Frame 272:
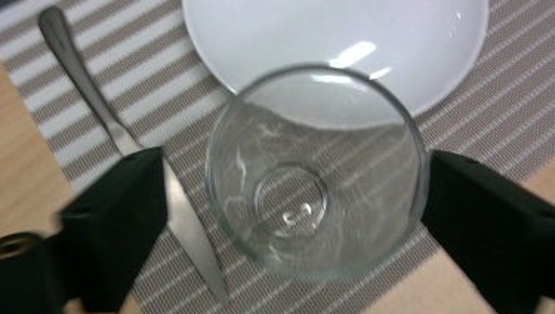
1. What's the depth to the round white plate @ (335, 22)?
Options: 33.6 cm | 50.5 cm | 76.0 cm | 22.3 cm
22.3 cm
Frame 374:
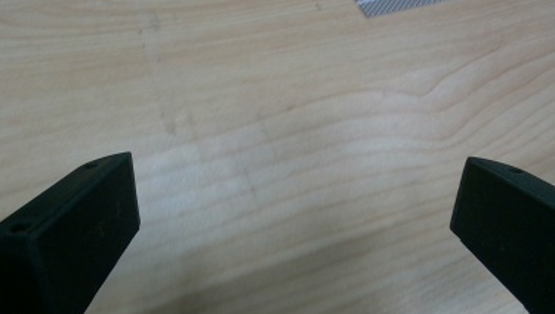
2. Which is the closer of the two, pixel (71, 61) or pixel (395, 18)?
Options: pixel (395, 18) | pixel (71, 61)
pixel (71, 61)
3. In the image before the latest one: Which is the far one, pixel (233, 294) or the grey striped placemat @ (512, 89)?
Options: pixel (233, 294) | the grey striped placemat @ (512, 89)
the grey striped placemat @ (512, 89)
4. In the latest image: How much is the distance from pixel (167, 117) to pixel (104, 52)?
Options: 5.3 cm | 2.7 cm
5.3 cm
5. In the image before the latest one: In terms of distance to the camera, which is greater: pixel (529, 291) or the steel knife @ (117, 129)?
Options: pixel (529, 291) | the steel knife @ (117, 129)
the steel knife @ (117, 129)
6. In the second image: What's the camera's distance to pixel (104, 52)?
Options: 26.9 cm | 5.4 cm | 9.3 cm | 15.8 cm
15.8 cm
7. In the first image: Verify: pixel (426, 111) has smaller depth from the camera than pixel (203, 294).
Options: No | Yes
No
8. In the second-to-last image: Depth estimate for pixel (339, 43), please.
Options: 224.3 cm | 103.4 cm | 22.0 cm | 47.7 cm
22.0 cm
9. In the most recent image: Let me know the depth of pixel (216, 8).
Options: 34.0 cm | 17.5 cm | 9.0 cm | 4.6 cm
17.5 cm
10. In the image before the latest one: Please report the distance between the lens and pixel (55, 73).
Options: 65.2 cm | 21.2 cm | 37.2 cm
21.2 cm
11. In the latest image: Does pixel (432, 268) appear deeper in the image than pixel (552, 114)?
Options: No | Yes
No
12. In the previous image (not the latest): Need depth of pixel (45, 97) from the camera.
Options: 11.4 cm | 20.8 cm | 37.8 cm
20.8 cm
